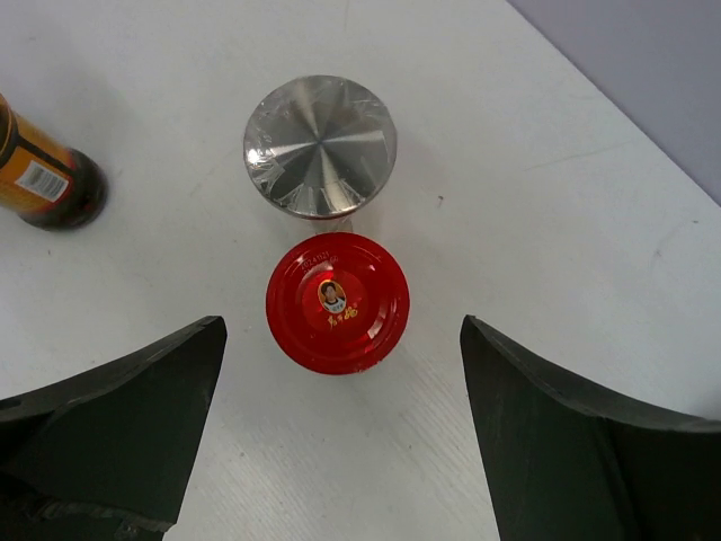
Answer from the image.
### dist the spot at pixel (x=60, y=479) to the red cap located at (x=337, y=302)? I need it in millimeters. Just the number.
137

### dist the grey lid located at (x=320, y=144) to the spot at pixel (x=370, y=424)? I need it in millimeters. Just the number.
208

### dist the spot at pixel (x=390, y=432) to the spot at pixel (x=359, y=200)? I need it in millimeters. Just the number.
194

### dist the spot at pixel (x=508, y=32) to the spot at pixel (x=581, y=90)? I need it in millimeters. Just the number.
81

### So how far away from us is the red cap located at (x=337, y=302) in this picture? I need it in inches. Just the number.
7.9

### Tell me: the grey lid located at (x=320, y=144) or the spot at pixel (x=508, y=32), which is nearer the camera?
grey lid located at (x=320, y=144)

